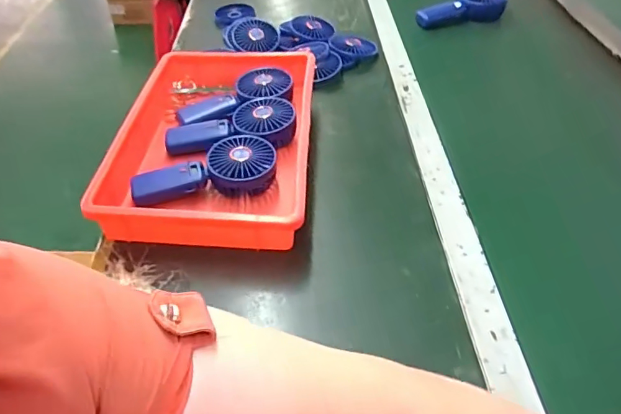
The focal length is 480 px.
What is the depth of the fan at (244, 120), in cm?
66.7
